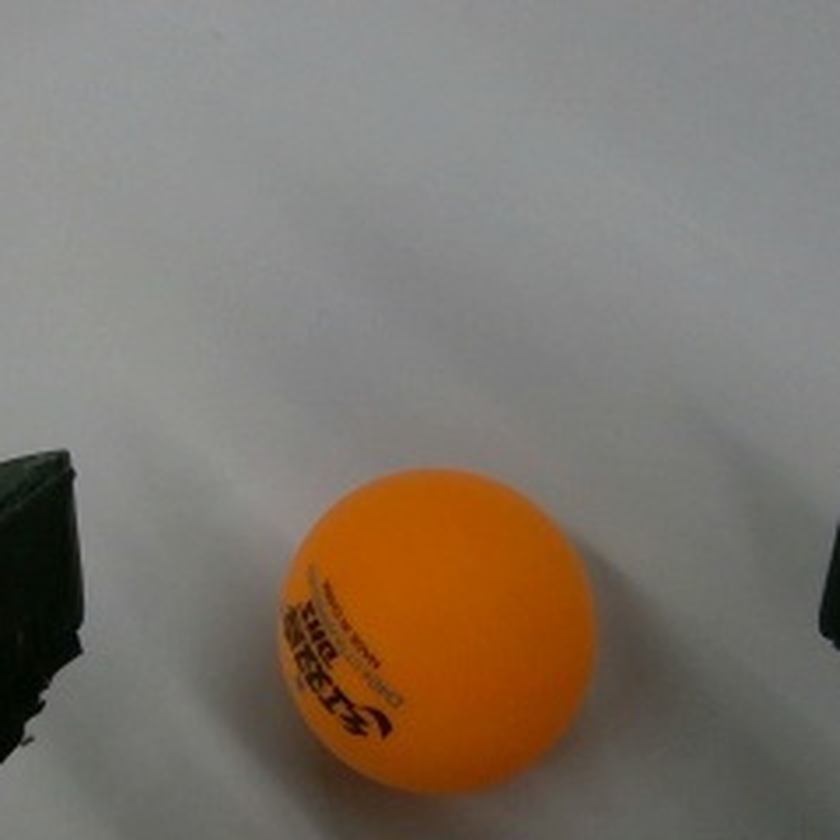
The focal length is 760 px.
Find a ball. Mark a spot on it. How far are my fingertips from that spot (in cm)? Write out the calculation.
Where the fingertips would meet: at (433, 464), depth ≈ 11.2 cm
Ball: at (439, 628), depth ≈ 8.2 cm
Ahead = object depth - fingertip depth = 8.2 - 11.2 = -3.0 cm
Right of the fingertips ≈ -0.2 cm
Down from the fingertips ≈ 1.6 cm
Total distance = √(ahead² + right² + down²) = √((-3.0)² + (-0.2)² + 1.6²) = 3.4 cm
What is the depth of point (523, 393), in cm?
13.3
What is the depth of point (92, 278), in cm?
14.7
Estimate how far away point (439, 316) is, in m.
0.14
